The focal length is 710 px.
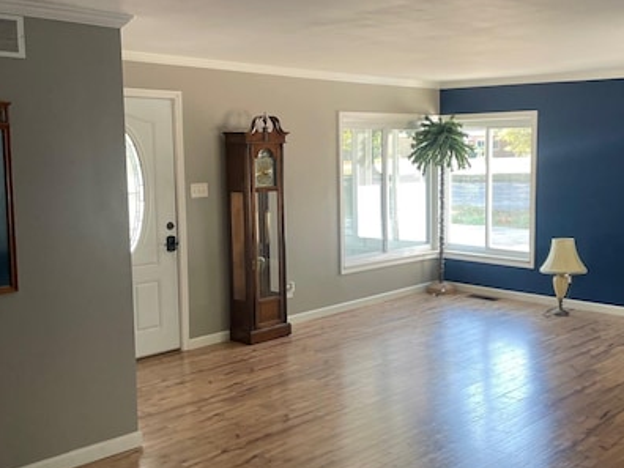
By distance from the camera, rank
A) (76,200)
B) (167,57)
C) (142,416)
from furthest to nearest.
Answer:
(167,57)
(142,416)
(76,200)

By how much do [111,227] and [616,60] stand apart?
4500mm

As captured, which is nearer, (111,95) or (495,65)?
(111,95)

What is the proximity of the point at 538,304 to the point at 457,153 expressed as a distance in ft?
6.18

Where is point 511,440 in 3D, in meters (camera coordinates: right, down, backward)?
(1.17, 1.21, -4.05)

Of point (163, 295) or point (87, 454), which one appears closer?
point (87, 454)

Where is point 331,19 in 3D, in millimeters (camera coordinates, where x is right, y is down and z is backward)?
(115, -1216, -4013)

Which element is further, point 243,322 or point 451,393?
point 243,322

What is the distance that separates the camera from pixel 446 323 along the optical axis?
22.4ft

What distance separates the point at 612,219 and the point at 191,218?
411 centimetres

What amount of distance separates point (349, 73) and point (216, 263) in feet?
7.83

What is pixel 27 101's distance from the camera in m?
3.70

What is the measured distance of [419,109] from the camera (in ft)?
26.7

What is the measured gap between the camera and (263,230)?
20.9ft

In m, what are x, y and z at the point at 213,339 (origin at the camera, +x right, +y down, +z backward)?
(-0.86, 0.93, -6.28)

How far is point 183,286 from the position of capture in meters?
6.02

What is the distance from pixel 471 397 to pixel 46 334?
272 centimetres

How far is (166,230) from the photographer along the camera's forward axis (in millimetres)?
5940

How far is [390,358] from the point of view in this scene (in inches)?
226

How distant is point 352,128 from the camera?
7.43 meters

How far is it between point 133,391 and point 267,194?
261 cm

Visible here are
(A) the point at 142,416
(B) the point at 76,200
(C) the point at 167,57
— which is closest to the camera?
(B) the point at 76,200

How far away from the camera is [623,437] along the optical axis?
4.02m
